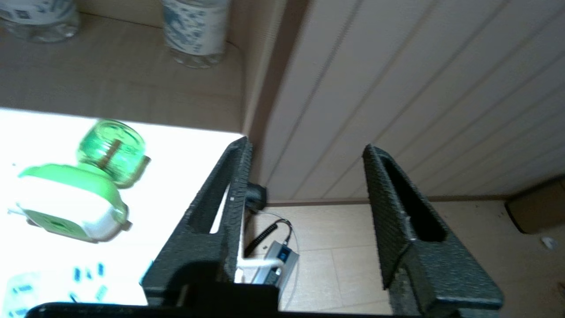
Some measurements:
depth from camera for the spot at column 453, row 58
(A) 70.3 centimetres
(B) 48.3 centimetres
B
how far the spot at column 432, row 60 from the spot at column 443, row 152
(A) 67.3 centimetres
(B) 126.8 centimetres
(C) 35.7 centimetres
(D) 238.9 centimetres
C
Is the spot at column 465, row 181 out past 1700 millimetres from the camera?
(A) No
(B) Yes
A
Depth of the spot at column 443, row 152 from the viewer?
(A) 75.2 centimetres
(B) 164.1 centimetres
A
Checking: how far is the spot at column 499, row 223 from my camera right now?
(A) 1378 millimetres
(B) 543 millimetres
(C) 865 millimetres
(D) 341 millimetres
A
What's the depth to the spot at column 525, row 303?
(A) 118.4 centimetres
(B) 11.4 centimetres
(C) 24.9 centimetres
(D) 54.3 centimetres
A
